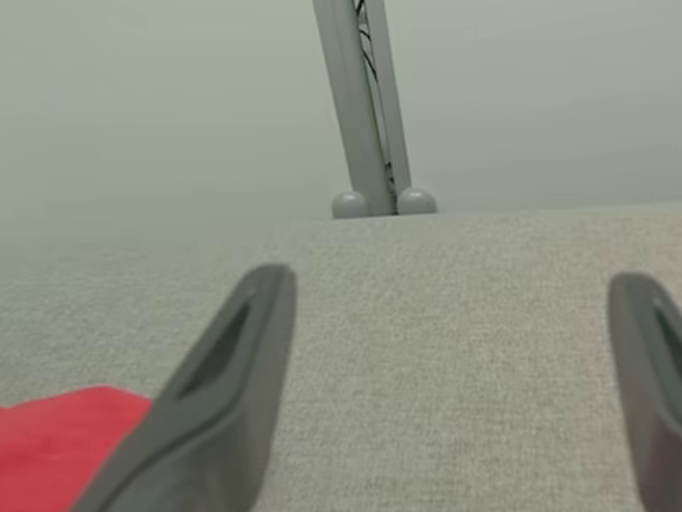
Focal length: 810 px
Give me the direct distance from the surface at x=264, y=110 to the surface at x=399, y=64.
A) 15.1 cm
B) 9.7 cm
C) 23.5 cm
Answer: A) 15.1 cm
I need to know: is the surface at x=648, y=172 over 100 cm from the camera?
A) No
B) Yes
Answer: A) No
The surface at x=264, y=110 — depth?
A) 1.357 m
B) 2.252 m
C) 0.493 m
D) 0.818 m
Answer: D) 0.818 m
